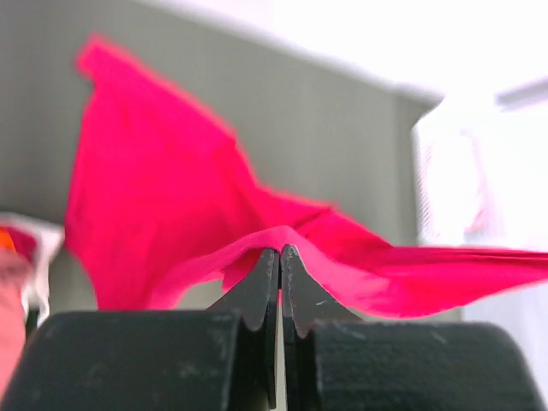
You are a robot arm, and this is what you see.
Can you see whether point (x=167, y=19) or point (x=44, y=147) is farther from the camera? -> point (x=167, y=19)
distance from camera to point (x=286, y=215) in cm? Roughly is fine. Leave out the unit. -> 52
From this vantage point, how far off is point (x=68, y=289) in cm? Roughly is fine. Leave out the unit. -> 37
Which sits closer to the camera, point (x=231, y=47) or point (x=142, y=163), in this frame? -> point (x=142, y=163)
